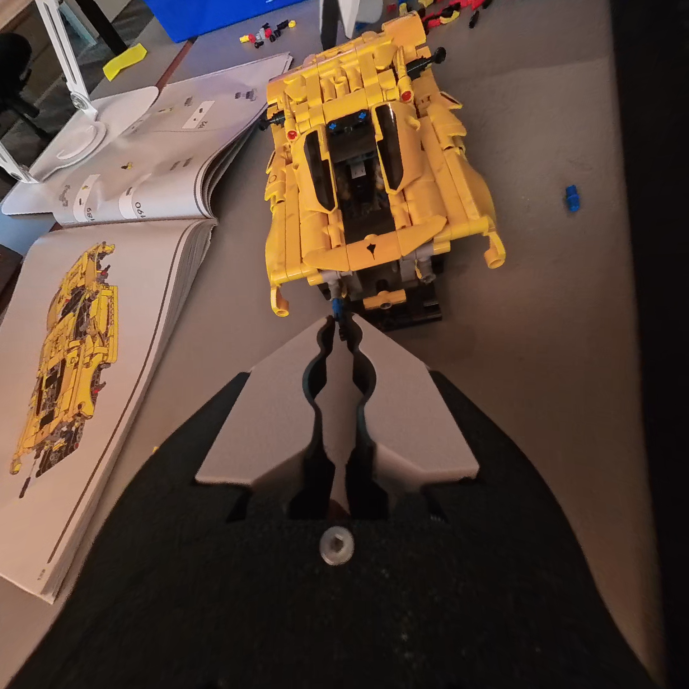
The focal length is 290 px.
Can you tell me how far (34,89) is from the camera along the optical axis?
2.447m

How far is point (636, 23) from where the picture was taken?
0.191 metres

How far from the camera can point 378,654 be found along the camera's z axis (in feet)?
0.128

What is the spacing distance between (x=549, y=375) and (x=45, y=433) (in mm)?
320

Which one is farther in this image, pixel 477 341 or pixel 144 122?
pixel 144 122

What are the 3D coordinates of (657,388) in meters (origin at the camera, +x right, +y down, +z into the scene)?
(0.131, 0.018, 0.120)

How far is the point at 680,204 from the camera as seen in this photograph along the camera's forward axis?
0.135 meters

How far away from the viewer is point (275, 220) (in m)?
0.162

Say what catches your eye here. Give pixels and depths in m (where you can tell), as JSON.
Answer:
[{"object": "small blue-and-black pin", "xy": [339, 311]}, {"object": "yellow car", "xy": [373, 179], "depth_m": 0.158}]

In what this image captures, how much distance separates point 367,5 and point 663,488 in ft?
1.364

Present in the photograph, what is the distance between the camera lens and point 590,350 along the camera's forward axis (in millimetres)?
139

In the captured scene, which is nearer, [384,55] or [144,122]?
[384,55]

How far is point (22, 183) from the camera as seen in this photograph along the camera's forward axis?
0.388 metres

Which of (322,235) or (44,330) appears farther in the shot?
(44,330)

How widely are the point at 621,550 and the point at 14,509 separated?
32.3cm

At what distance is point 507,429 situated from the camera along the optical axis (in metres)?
0.135

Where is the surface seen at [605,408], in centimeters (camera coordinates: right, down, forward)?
(11.6, 2.8, 12.8)

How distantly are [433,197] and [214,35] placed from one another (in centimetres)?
53.5
